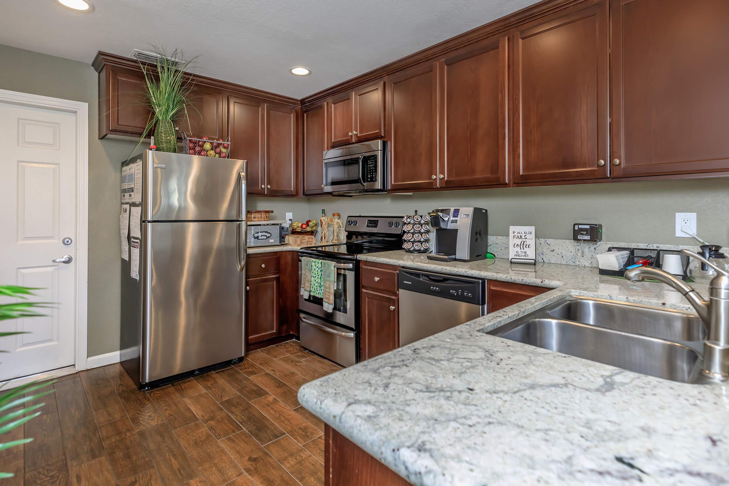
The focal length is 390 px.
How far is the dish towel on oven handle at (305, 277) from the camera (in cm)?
323.2
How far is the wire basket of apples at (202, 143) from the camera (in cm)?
295.7
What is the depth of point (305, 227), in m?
3.914
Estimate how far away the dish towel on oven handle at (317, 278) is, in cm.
310.5
